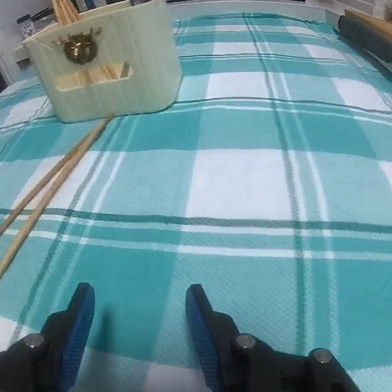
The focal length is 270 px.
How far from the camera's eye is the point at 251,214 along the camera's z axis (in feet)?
0.604

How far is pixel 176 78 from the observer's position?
314 mm

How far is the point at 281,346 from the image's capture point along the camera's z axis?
0.400ft

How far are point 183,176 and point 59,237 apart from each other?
0.109 m

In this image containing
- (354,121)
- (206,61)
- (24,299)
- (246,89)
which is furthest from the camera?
(206,61)

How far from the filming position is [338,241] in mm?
162

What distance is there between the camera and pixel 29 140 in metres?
0.293

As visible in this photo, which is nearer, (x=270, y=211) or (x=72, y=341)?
(x=72, y=341)

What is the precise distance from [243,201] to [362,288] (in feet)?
0.345

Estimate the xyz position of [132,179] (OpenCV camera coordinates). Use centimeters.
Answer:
(-5.3, -1.4, 21.9)

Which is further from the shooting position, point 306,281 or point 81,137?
point 81,137

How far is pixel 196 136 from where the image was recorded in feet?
0.822

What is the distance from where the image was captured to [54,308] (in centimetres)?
14.2

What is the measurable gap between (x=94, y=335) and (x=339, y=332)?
0.472ft

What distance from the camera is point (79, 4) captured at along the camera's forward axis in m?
0.927

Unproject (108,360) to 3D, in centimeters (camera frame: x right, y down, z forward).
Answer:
(-4.5, 9.1, 12.0)

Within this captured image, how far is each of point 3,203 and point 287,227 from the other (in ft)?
0.854
